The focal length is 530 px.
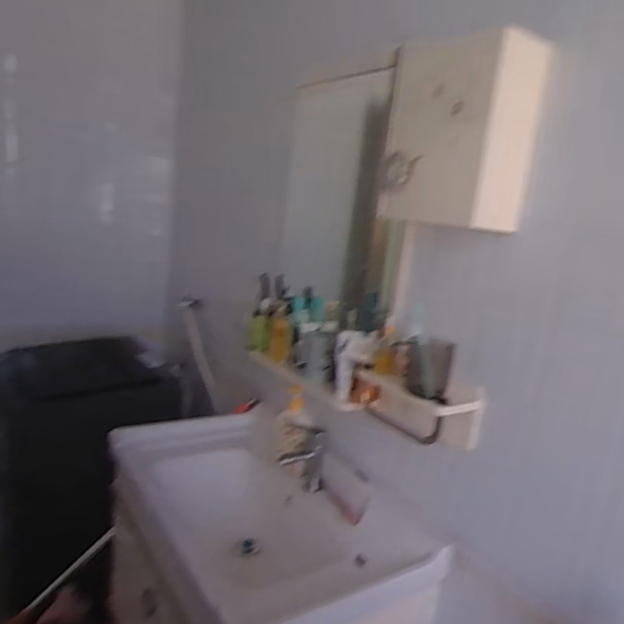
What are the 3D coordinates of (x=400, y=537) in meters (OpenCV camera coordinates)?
(0.183, 0.462, 1.066)

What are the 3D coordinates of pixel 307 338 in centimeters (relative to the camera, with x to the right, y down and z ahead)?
(-1.0, 6.3, 125.2)

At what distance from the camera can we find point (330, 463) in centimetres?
125.0

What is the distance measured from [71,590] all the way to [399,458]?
45.46 inches

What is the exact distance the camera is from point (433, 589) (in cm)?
100.8

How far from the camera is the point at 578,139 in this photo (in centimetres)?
81.1

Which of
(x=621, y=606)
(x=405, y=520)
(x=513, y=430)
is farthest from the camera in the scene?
(x=405, y=520)

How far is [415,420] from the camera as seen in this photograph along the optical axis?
38.91 inches

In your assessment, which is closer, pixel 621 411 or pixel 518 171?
pixel 621 411

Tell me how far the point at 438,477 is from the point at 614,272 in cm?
50.9

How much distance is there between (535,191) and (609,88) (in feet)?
0.57

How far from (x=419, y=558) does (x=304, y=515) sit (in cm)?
30.7

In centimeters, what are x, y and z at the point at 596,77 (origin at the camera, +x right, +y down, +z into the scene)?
(42.6, -35.1, 79.1)

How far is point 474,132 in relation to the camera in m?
0.83

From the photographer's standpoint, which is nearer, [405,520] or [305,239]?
[405,520]

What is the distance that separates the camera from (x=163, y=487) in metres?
1.34

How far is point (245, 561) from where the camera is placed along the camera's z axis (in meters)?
1.19

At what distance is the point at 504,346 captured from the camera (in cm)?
90.8

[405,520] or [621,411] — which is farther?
[405,520]

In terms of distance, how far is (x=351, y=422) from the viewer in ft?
3.88

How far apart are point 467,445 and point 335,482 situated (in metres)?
0.38

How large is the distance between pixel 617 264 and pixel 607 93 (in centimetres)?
25.4

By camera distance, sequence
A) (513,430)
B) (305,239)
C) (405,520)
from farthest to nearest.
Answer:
(305,239) > (405,520) > (513,430)
